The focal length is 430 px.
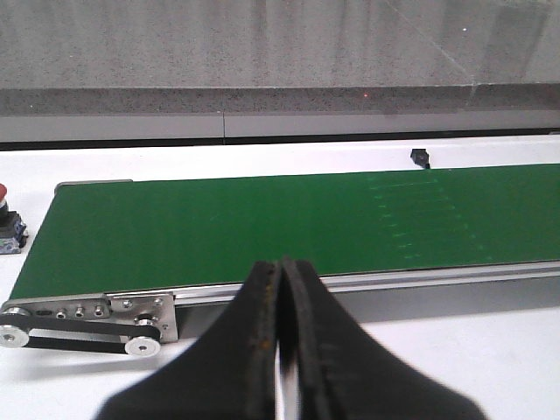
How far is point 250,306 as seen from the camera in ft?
0.29

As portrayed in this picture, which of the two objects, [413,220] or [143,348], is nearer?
[143,348]

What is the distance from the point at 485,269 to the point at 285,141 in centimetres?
36.7

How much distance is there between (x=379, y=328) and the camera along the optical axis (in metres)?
0.42

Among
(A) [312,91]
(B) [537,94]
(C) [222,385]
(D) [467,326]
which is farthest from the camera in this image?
(B) [537,94]

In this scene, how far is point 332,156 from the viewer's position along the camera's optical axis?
0.64 metres

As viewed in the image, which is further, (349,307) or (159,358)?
(349,307)

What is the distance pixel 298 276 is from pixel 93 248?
1.104ft

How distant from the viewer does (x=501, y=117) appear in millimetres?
695

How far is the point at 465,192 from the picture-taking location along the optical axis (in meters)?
0.47

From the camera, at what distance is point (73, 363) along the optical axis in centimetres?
37.9

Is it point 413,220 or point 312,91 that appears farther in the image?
point 312,91

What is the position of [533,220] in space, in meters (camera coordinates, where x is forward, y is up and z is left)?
(0.431, -0.030, -0.252)

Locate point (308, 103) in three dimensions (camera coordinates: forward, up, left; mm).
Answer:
(630, 128, -41)

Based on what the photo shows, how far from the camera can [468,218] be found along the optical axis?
436 millimetres

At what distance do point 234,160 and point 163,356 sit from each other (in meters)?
0.31

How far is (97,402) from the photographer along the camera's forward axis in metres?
0.35

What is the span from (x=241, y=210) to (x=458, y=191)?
238mm

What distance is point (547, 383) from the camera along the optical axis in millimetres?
372

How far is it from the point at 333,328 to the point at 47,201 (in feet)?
1.82

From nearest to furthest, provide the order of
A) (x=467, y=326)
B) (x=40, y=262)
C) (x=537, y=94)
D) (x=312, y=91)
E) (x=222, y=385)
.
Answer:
(x=222, y=385) → (x=40, y=262) → (x=467, y=326) → (x=312, y=91) → (x=537, y=94)

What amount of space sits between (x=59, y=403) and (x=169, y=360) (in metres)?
0.09

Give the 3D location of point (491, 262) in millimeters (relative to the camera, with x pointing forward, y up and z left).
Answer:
(391, -65, -190)
